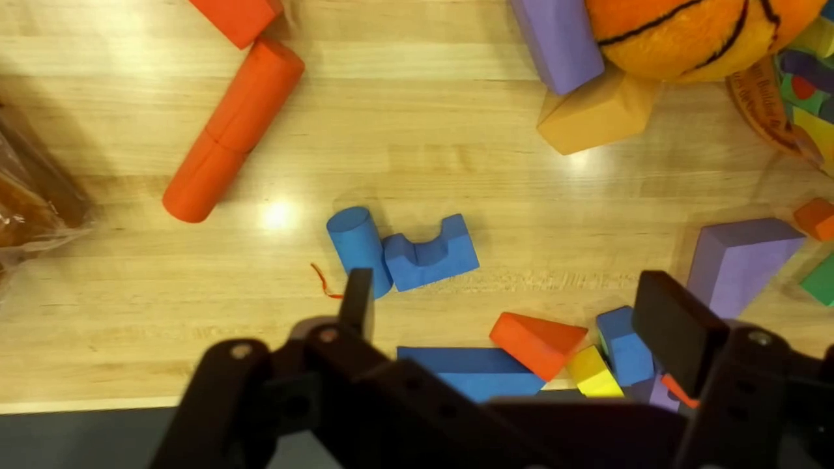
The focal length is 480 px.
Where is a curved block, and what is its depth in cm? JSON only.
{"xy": [352, 227], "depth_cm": 39.1}
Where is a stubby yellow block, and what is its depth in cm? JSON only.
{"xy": [589, 370], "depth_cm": 50.4}
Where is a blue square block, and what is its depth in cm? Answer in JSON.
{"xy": [623, 347], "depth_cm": 47.7}
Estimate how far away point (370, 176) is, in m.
0.409
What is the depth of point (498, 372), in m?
0.484
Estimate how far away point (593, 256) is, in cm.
46.7
